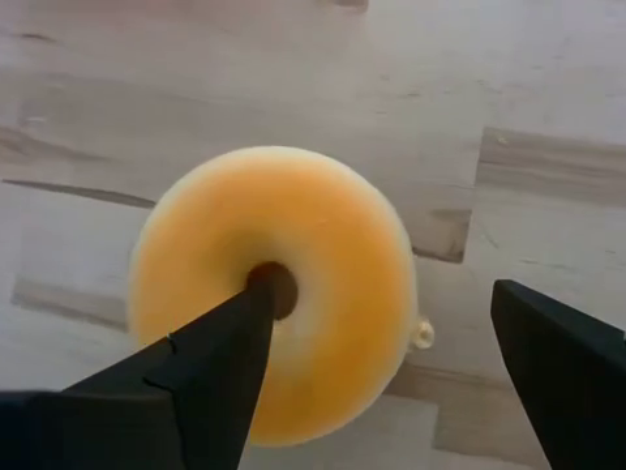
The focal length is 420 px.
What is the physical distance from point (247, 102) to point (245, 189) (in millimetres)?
49

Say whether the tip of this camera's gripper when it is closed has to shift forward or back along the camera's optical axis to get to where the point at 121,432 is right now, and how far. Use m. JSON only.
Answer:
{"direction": "back", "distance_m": 0.058}

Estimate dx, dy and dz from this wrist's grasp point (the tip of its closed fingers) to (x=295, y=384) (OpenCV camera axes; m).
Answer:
(-0.026, 0.022, 0.004)

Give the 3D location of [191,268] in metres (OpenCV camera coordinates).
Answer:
(-0.032, 0.009, 0.117)

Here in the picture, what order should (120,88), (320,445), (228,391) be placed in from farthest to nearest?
(120,88) > (320,445) > (228,391)

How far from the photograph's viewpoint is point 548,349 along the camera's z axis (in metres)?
0.077

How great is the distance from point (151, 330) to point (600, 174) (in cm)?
13.8

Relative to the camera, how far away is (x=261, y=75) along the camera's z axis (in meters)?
0.147

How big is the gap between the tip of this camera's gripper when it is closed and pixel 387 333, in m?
0.009

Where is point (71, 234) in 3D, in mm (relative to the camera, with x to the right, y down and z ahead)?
(-87, 0, 162)

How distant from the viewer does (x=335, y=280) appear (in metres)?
0.110

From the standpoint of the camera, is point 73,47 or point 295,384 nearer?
point 295,384

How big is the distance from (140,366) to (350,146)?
3.73 inches

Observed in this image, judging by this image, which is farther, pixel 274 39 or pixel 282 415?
pixel 274 39

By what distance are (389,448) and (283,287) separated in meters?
0.063

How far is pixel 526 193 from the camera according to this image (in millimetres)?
125

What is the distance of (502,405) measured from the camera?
0.123m

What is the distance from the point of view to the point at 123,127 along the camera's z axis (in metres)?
0.159

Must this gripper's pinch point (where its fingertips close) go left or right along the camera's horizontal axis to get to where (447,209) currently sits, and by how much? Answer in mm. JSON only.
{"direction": "right", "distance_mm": 21}

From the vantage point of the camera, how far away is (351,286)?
0.109m

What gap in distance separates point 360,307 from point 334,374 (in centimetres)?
1.9

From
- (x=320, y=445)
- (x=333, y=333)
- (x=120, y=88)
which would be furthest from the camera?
(x=120, y=88)

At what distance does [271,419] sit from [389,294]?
0.148ft

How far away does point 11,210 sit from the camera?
0.169m

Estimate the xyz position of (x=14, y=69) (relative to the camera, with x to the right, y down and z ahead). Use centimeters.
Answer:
(-11.3, -6.3, 17.1)

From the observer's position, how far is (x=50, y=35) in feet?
0.552

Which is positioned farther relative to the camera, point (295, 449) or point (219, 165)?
point (295, 449)
